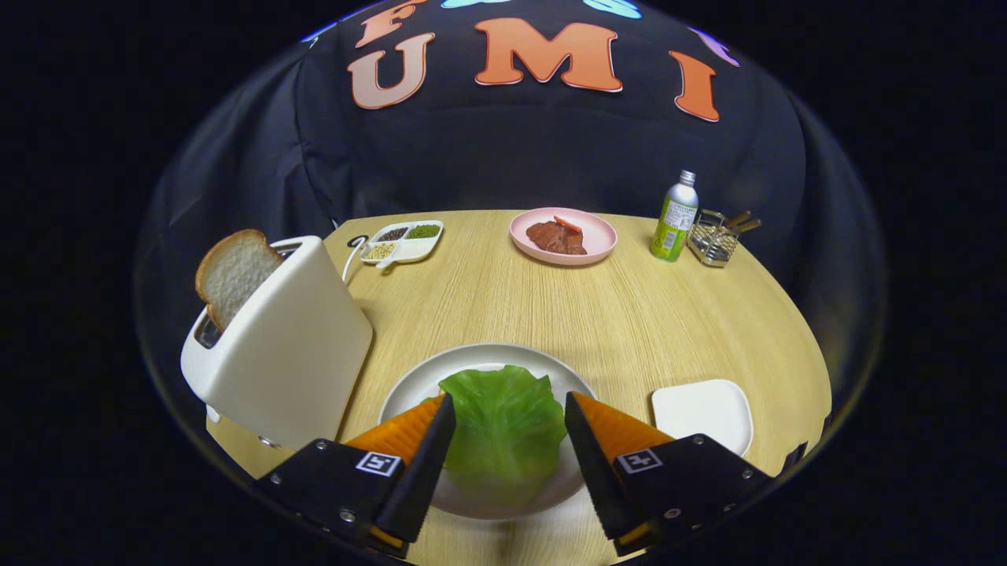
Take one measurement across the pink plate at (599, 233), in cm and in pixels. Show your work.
Actual size ≈ 21.1 cm
Edges: (510, 232), (617, 240)
Size in the image = √((617 − 510)² + (240 − 232)²) = 107 px
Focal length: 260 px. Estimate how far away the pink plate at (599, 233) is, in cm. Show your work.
Distance = focal length × actual size / size in the image = 260 × 21.1 / 107 = 51.3 cm
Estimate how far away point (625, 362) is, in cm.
27.1
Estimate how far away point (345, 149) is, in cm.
60.7
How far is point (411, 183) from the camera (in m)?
0.69
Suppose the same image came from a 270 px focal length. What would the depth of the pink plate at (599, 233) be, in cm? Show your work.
Distance = focal length × actual size / size in the image = 270 × 21.1 / 107 = 53.2 cm
